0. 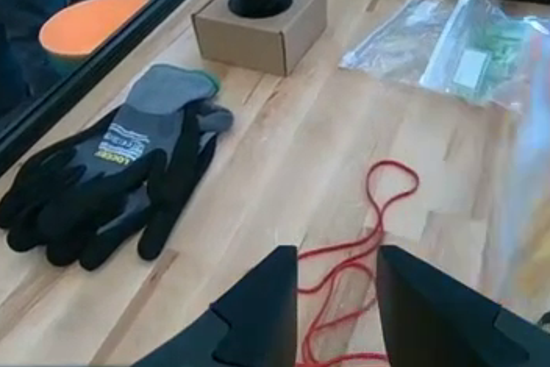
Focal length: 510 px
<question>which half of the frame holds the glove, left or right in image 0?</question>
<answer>Left.</answer>
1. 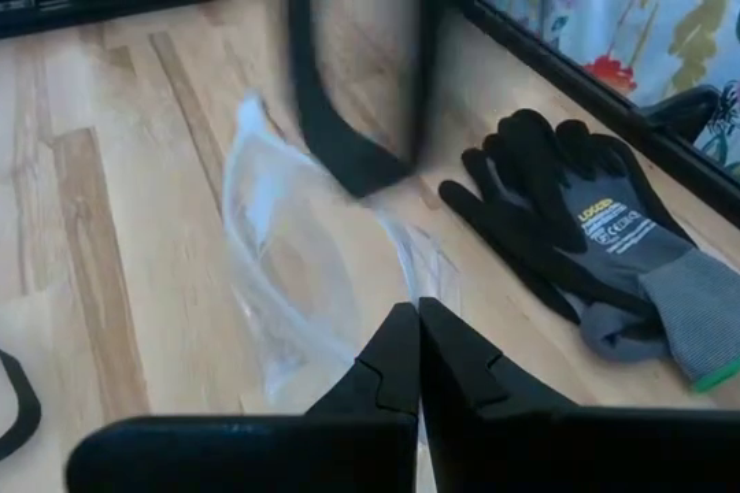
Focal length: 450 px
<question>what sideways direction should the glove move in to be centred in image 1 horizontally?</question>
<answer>Left.</answer>
